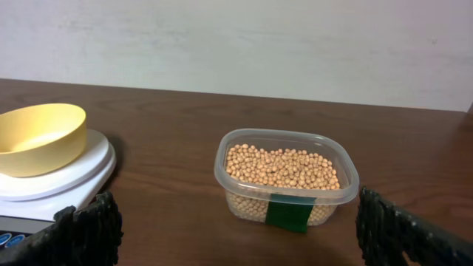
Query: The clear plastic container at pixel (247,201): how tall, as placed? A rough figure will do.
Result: 7 centimetres.
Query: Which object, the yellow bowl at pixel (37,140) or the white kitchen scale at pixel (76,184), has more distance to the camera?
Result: The yellow bowl.
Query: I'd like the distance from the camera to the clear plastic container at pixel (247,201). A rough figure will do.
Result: 26 centimetres.
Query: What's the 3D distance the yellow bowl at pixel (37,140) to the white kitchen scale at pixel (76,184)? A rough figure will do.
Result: 11 centimetres.
